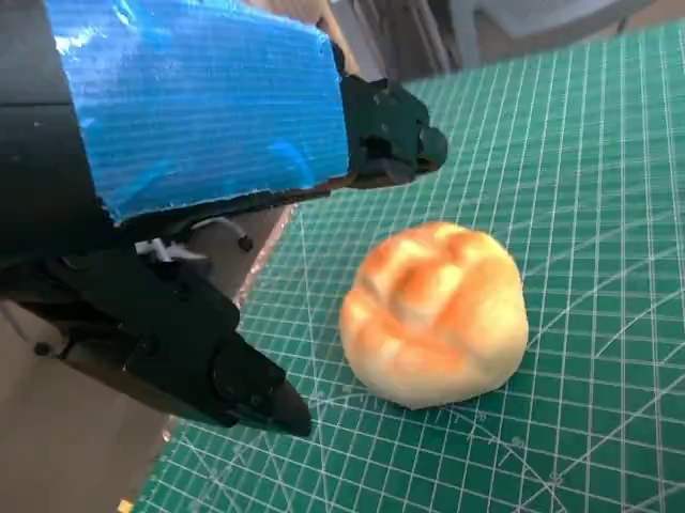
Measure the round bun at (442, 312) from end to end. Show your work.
True size ≈ 7.2 cm
Opposite edges: (339, 330), (524, 299)
Apparent size = √((524 − 339)² + (330 − 299)²) = 188 px
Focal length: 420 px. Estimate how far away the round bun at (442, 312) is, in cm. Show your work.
Depth = focal length × true size ÷ apparent size = 420 × 7.2 ÷ 188 = 16.1 cm
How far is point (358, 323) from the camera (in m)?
0.165
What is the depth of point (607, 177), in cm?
20.1
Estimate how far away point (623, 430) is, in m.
0.138
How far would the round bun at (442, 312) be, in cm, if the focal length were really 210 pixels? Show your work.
Depth = focal length × true size ÷ apparent size = 210 × 7.2 ÷ 188 = 8.0 cm
